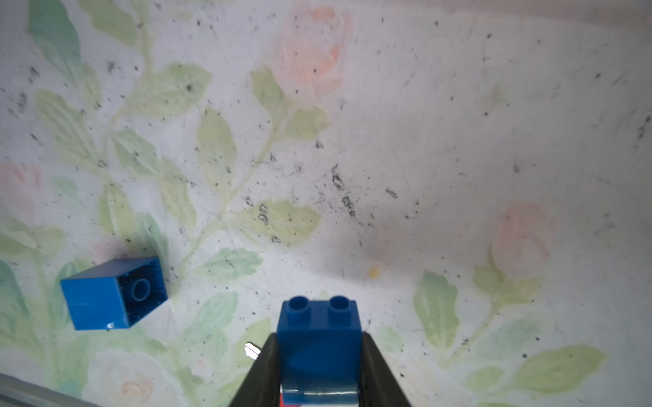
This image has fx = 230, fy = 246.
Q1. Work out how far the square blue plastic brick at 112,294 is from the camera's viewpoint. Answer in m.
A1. 0.132 metres

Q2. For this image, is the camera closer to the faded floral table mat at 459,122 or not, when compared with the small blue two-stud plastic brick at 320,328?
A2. Nope

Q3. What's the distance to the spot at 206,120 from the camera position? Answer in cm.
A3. 14.1 centimetres

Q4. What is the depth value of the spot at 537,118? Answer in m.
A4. 0.123 metres

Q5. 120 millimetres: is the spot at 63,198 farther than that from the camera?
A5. Yep

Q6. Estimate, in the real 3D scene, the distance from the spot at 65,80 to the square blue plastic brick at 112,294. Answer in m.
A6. 0.130 metres

